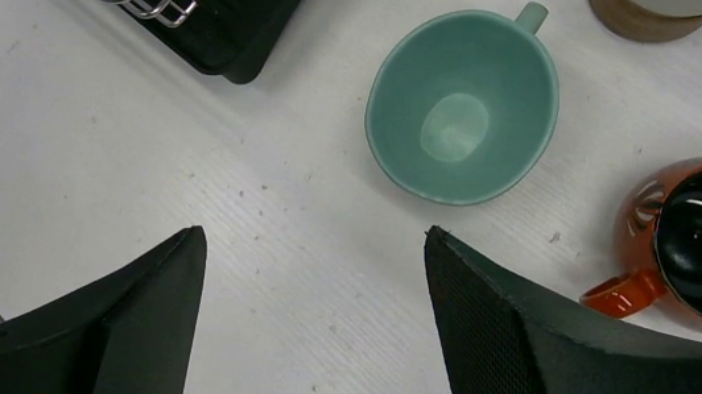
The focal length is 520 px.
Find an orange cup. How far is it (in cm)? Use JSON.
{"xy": [689, 270], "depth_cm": 26.0}
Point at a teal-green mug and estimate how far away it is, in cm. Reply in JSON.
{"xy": [462, 106], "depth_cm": 29.7}
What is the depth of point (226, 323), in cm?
31.8
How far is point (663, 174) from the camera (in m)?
0.240
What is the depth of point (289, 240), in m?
0.316
